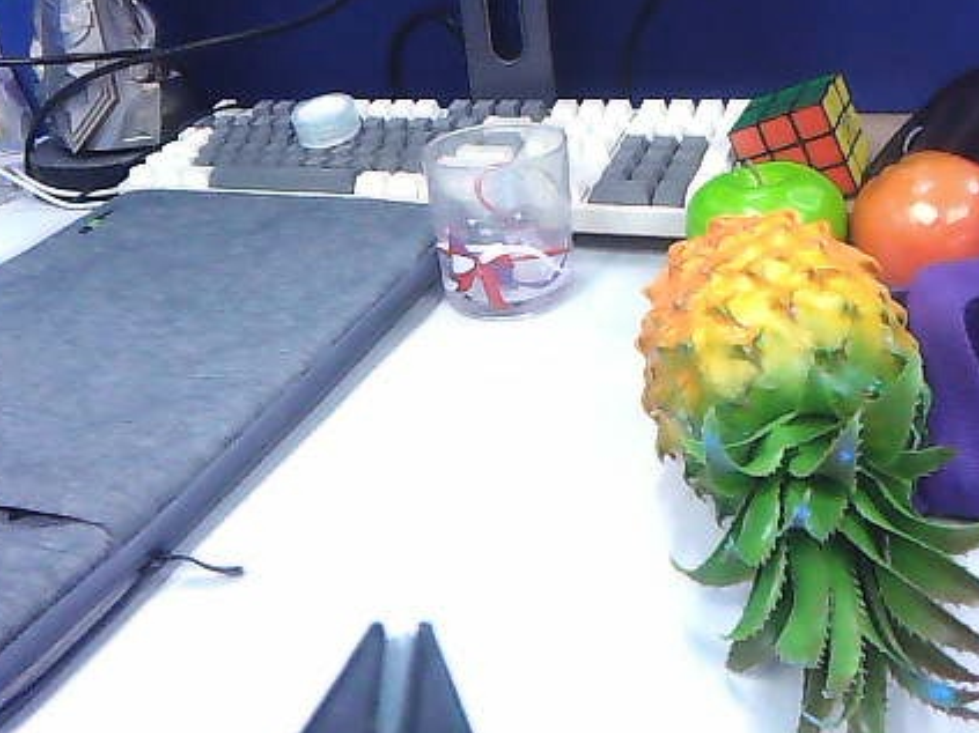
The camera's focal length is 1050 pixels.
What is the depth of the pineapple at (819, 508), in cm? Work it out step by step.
Physical span ≈ 16.6 cm
Edge pixels: (698, 235), (898, 685)
Span in pixels = √((898 − 698)² + (685 − 235)²) = 492 px
Distance from the camera = focal length × physical span ÷ span in pixels = 1050 × 16.6 ÷ 492 = 35.4 cm
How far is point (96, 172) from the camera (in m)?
0.81
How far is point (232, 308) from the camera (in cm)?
56.1
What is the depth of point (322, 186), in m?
0.70
